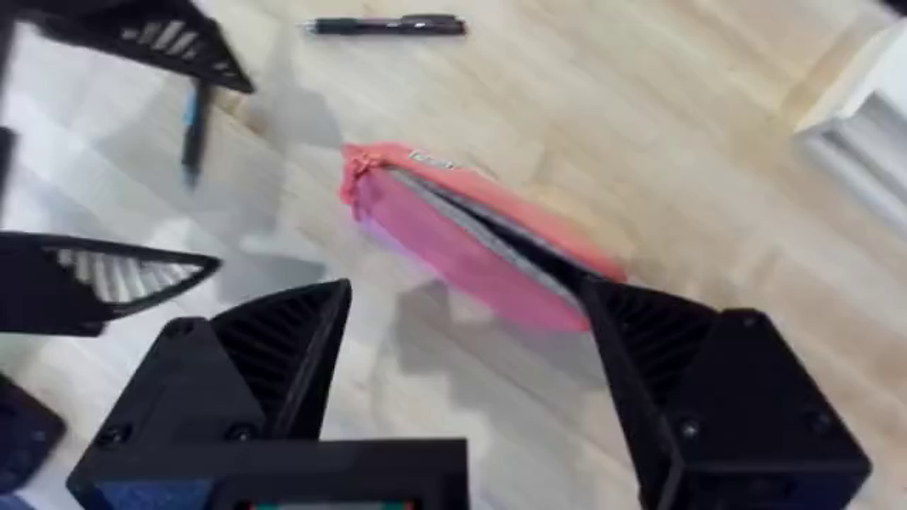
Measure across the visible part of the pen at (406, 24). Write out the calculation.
Physical span ≈ 13.9 cm
Edges: (303, 24), (465, 24)
Span in pixels = 465 - 303 = 162 px
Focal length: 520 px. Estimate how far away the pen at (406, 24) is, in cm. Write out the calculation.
Distance from the camera = focal length * physical span / span in pixels = 520 * 13.9 / 162 = 44.6 cm
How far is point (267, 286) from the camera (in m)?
0.442
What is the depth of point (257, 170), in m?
0.447
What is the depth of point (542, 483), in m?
0.435
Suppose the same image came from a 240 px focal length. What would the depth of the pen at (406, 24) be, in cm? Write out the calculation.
Distance from the camera = focal length * physical span / span in pixels = 240 * 13.9 / 162 = 20.6 cm
